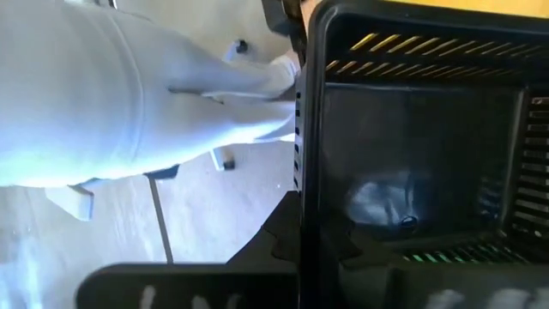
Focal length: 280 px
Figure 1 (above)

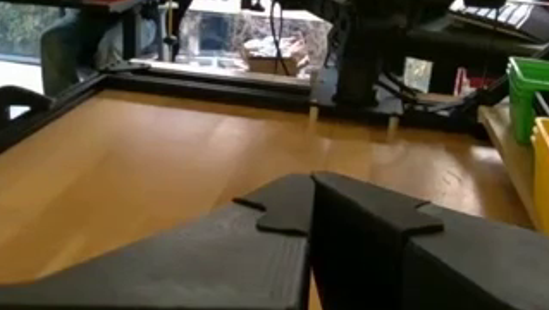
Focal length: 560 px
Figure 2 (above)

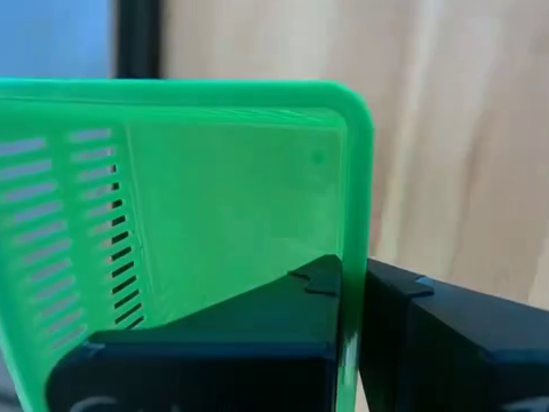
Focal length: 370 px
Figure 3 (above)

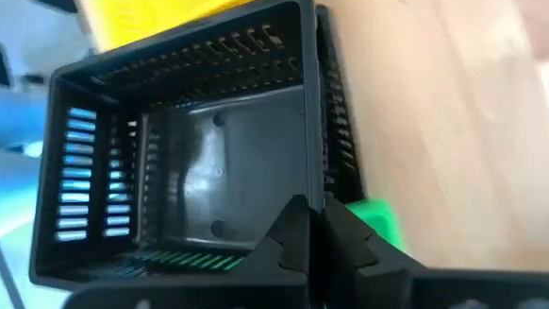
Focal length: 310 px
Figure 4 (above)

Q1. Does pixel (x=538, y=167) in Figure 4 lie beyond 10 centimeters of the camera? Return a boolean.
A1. True

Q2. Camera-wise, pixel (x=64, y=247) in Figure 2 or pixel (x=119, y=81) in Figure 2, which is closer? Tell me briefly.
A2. It looks like pixel (x=64, y=247) in Figure 2 is nearer.

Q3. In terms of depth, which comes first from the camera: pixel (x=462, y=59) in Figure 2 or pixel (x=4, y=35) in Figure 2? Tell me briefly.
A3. Pixel (x=462, y=59) in Figure 2, it seems.

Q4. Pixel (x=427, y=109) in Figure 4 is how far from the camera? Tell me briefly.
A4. It's about 24.6 centimeters away.

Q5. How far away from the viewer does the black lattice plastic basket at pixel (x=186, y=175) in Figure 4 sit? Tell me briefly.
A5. Roughly 19.0 centimeters.

